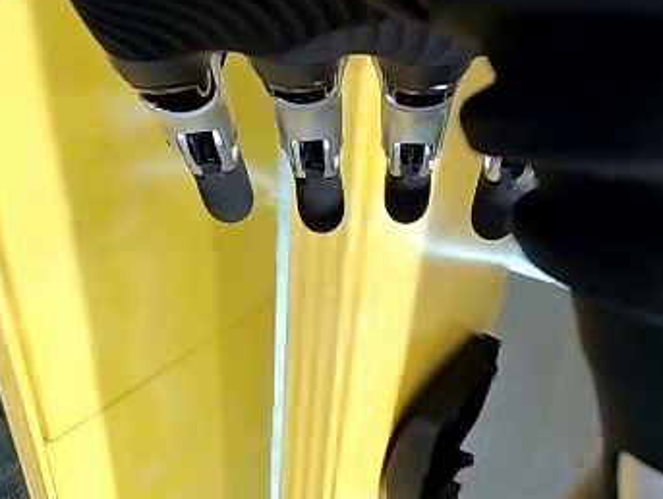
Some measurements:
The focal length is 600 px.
- What distance is pixel (x=145, y=378) from the camera at?
1: 66.5 cm
2: 25.0 cm
3: 40.7 cm
4: 108.5 cm
- 1
- What distance is pixel (x=35, y=136) from the camera at?
1: 28.8 cm
2: 9.6 cm
3: 49.9 cm
4: 16.6 cm
- 3
- What distance is pixel (x=258, y=298) from the camera at?
1: 44.6 cm
2: 81.3 cm
- 2
- What distance is pixel (x=404, y=82) from the camera at?
1: 14.3 cm
2: 20.8 cm
- 1
- What distance is pixel (x=35, y=57) from the camera at?
1: 478.7 cm
2: 48.9 cm
3: 104.5 cm
4: 223.7 cm
- 2
- What distance is pixel (x=18, y=329) from the camera at?
1: 51.6 cm
2: 91.3 cm
- 1
